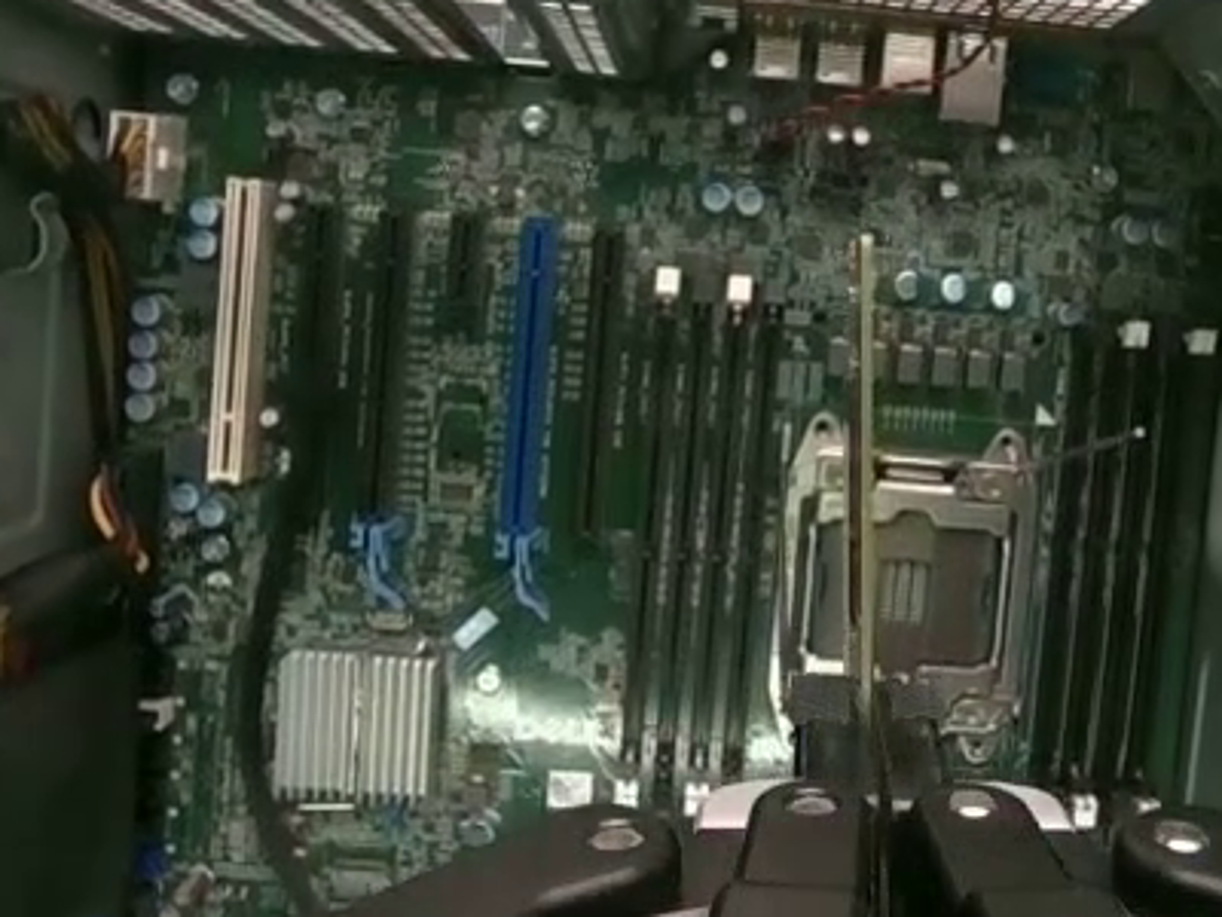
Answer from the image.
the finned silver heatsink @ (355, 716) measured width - 4.6cm.
